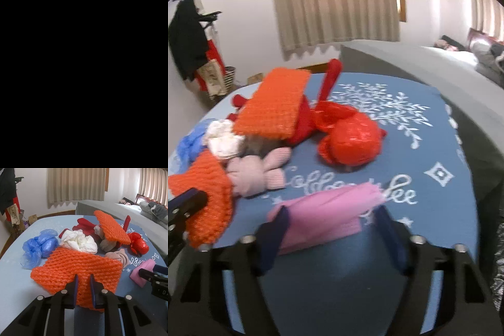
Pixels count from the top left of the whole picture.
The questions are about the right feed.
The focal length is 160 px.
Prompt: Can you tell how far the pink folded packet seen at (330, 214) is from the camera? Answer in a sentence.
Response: The estimated depth of the pink folded packet seen at (330, 214) from the camera is 10.8 centimeters.

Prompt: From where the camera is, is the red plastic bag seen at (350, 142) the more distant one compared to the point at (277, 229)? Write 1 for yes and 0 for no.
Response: 1

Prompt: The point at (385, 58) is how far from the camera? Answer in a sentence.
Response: From the viewpoint of this photo, the point at (385, 58) is 70.0 centimeters away.

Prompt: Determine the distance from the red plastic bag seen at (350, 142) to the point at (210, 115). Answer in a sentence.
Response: The distance of the red plastic bag seen at (350, 142) from the point at (210, 115) is about 42.6 centimeters.

